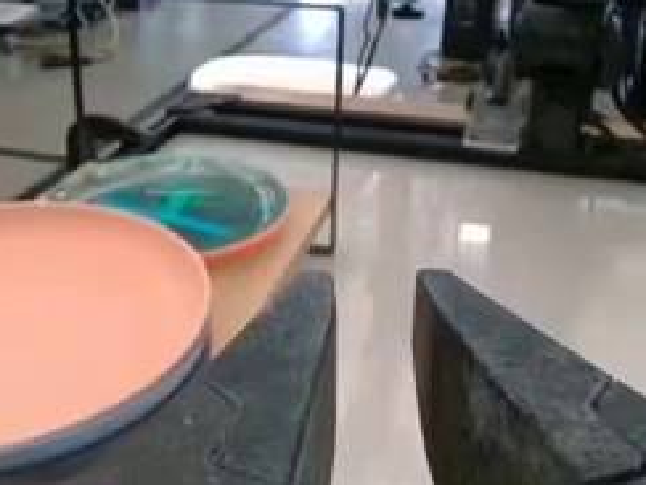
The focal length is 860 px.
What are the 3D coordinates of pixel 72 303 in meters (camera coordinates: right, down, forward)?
(-0.123, 0.029, 0.419)

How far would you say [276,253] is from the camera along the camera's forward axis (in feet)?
1.79

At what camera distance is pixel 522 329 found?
8.6 cm

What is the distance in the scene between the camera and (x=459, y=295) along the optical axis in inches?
3.78

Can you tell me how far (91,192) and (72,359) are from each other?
0.766ft

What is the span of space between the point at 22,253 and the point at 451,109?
1.876ft

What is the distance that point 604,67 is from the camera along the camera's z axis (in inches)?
30.08

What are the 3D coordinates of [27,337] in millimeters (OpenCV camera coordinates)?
(-137, 44, 398)

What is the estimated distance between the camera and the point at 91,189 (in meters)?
0.59

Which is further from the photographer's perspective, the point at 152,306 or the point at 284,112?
the point at 284,112

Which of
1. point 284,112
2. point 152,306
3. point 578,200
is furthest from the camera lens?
point 284,112

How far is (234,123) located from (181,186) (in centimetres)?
27.2

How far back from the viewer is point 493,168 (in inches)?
31.14

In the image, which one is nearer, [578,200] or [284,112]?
[578,200]

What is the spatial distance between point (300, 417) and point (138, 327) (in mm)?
344

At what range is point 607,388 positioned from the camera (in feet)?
0.24

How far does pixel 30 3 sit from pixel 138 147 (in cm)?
412.5

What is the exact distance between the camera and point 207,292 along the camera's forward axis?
0.40m

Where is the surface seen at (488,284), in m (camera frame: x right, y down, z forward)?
(0.113, 0.028, 0.602)

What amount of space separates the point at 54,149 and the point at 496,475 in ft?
10.22

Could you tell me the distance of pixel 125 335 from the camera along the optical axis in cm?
39.8

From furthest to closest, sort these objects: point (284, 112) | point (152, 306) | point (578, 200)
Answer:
point (284, 112)
point (578, 200)
point (152, 306)
